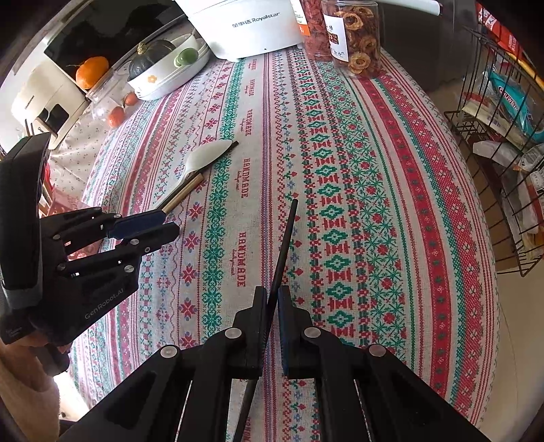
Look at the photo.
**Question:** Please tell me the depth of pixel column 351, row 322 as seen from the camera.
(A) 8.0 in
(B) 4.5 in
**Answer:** (B) 4.5 in

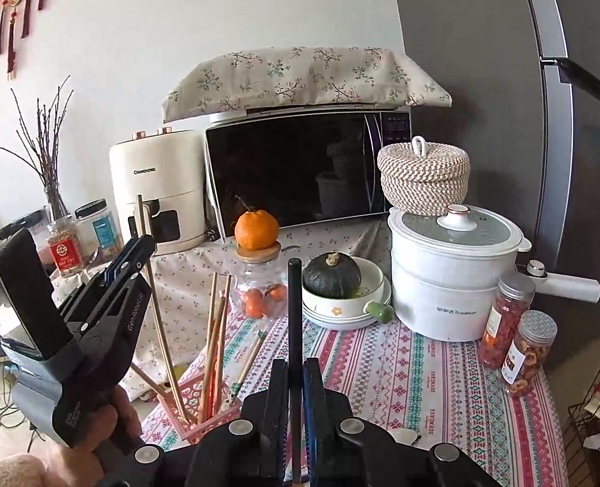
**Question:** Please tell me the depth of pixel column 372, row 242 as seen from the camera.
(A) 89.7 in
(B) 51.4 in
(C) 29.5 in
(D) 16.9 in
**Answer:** (C) 29.5 in

